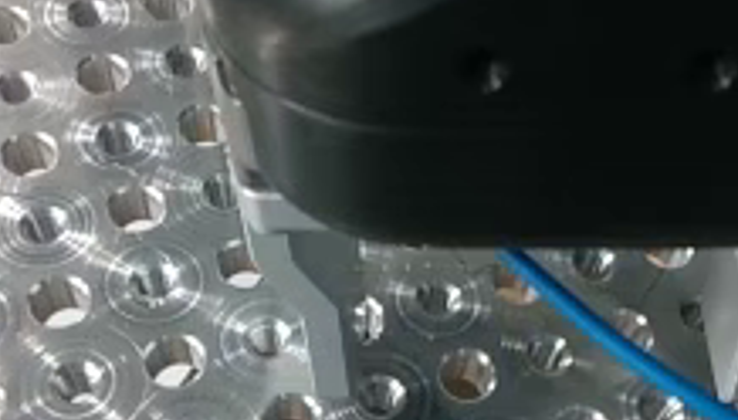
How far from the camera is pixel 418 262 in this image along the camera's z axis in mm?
171

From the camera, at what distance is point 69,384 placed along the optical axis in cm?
15.6

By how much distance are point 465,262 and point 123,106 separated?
65mm

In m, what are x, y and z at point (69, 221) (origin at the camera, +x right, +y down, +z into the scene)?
(-0.048, 0.002, 0.171)

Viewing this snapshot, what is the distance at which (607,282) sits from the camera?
0.171m

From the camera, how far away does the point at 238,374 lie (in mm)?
158

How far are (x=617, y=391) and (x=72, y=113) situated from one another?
102mm

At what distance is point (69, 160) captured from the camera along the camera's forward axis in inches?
6.98

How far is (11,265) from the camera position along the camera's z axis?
0.166 meters

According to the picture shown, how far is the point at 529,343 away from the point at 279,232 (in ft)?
0.180

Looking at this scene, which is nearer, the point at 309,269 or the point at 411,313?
the point at 309,269

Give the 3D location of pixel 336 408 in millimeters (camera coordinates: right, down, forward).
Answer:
(-5, 30, 155)

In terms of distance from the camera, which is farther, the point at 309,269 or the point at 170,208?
the point at 170,208

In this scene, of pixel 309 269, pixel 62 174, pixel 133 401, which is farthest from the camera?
pixel 62 174

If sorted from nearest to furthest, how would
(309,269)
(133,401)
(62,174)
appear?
1. (309,269)
2. (133,401)
3. (62,174)

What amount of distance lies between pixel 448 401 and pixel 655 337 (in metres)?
0.037

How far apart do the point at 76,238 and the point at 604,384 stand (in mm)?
87

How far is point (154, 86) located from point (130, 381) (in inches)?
2.21

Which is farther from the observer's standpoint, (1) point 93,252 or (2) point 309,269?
(1) point 93,252

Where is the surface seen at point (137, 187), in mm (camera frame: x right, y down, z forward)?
(-38, -3, 175)

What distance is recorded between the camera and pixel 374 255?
6.73 inches

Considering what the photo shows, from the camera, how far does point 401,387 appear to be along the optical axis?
158 millimetres

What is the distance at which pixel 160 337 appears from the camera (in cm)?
16.0
